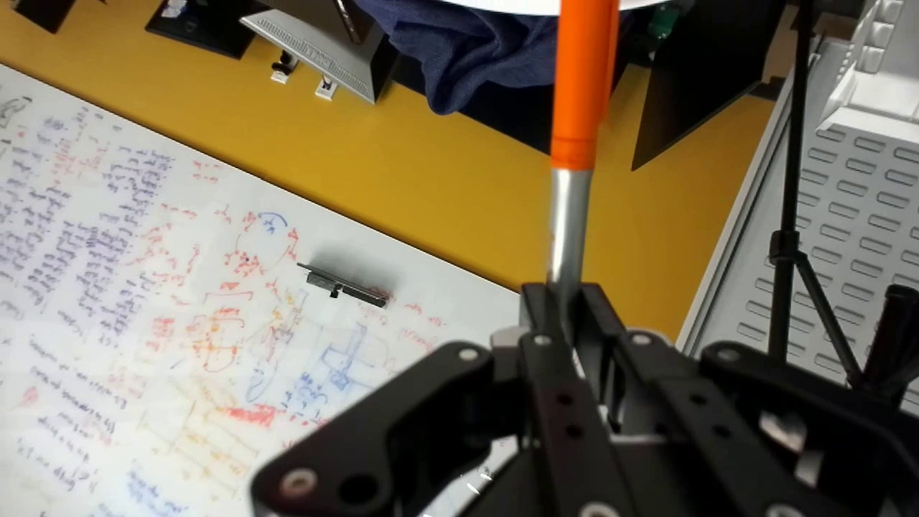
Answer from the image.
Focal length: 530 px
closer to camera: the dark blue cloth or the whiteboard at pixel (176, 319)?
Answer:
The dark blue cloth is nearer the lens.
